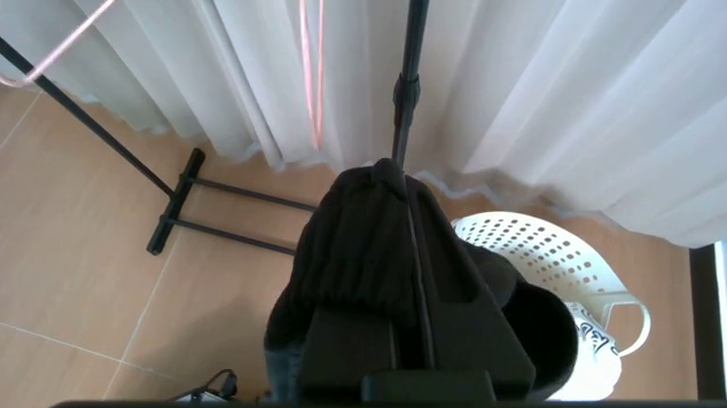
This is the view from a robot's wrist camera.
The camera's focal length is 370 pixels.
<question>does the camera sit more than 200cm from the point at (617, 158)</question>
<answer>no</answer>
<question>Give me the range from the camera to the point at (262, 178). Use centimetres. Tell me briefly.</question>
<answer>The depth of the point at (262, 178) is 136.1cm.</answer>
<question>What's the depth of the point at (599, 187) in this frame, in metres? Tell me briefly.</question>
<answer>The point at (599, 187) has a depth from the camera of 1.068m.</answer>
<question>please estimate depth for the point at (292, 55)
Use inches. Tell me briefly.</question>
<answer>The estimated depth of the point at (292, 55) from the camera is 35.2in.</answer>
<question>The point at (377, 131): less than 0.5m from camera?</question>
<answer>no</answer>
